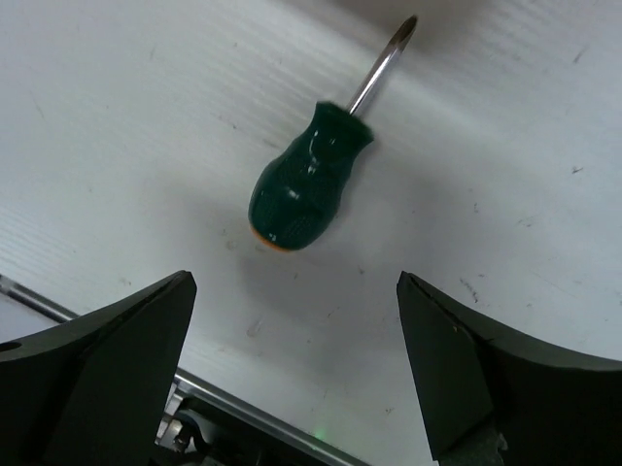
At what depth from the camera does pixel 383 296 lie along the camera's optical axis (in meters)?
0.190

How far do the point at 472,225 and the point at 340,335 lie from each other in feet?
0.291

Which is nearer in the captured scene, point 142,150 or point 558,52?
point 558,52

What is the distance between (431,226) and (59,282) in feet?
0.700

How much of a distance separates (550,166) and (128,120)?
182 millimetres

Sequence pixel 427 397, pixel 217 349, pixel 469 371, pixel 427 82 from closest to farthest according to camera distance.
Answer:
pixel 469 371 → pixel 427 397 → pixel 427 82 → pixel 217 349

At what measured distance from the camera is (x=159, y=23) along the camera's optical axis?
0.502ft

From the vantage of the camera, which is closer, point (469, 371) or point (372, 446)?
point (469, 371)

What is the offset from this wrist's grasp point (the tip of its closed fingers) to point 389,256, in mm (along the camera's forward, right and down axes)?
(30, 43, -8)

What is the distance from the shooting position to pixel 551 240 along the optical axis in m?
0.163

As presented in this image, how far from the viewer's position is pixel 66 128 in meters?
0.180

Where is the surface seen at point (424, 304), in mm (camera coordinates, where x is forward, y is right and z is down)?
(118, 35, 20)

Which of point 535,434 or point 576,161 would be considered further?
point 576,161

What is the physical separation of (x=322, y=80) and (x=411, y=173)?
0.053 m

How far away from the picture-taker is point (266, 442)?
25.0cm

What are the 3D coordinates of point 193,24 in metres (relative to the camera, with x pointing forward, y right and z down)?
(0.151, -0.047, -0.086)

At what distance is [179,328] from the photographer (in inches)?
5.32

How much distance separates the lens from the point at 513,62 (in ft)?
0.451

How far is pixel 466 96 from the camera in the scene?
14.5cm

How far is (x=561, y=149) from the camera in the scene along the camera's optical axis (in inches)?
5.79

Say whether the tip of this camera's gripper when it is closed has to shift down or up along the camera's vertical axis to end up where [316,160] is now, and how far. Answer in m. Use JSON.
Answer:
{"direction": "up", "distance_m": 0.046}

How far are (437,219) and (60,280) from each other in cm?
21.5

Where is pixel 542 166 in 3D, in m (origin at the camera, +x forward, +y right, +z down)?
(0.151, 0.093, -0.029)

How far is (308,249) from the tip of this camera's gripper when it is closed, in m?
0.039

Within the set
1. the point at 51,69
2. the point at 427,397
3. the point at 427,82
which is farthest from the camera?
the point at 51,69

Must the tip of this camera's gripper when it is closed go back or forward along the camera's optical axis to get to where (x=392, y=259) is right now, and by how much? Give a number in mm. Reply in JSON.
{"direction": "forward", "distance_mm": 31}

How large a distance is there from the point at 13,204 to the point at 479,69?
23.9cm
